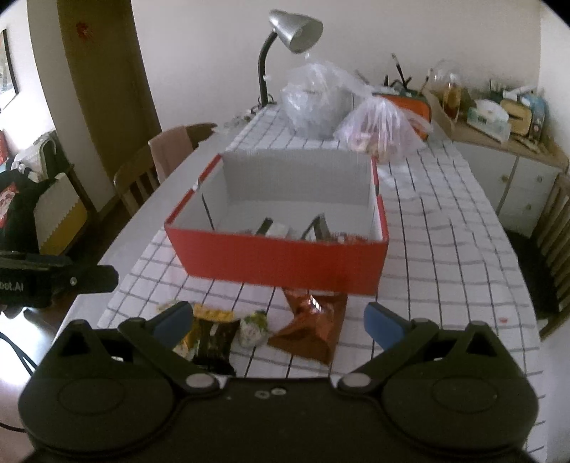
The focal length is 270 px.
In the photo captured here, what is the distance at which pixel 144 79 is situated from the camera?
80.96 inches

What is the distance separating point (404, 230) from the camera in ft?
1.390

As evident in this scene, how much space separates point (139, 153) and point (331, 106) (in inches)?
25.03

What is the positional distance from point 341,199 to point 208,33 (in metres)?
0.980

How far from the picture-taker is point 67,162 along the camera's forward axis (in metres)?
1.440

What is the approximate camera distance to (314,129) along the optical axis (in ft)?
2.277

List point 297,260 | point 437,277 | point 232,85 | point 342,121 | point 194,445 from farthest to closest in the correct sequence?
point 232,85
point 342,121
point 437,277
point 297,260
point 194,445

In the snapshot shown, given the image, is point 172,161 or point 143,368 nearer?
point 143,368

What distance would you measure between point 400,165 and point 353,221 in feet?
0.818

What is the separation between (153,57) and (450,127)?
128.7 cm

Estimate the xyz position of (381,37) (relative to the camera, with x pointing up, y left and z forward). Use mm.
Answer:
(783, -386, 734)

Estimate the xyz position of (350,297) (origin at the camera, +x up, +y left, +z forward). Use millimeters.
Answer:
(-74, -94, 346)

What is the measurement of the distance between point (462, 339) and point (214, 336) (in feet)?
0.902

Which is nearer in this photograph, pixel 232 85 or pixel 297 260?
pixel 297 260

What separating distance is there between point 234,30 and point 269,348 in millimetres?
1141

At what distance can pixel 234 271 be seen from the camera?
0.360 meters

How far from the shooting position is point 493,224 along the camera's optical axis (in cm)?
40.4

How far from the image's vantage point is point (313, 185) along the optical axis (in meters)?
0.474

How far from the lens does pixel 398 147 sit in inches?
21.67

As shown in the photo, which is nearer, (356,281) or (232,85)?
(356,281)

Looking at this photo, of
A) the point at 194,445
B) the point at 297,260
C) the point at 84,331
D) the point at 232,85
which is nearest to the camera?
the point at 194,445

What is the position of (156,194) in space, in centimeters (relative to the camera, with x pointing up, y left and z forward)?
(12.1, 30.8, 60.3)

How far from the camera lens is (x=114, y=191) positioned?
2.067 metres
